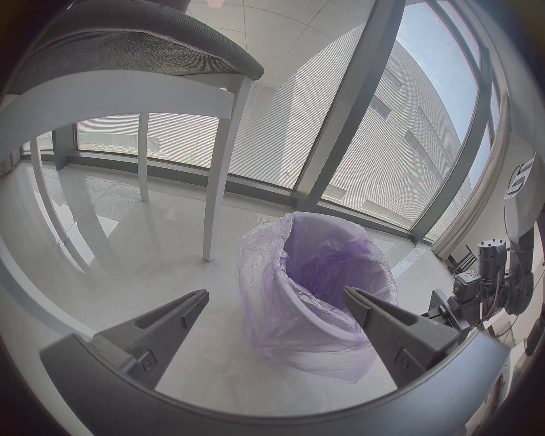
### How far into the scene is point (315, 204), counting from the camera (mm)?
The depth is 676 mm.

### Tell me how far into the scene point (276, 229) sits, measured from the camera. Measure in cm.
Close to 20.5 cm.

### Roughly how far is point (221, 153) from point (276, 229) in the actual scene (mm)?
approx 146 mm

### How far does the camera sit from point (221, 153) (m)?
Point (221, 153) sits about 0.213 m away.

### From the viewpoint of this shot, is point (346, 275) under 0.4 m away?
yes

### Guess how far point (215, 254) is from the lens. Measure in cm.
Point (215, 254) sits about 40.2 cm away.

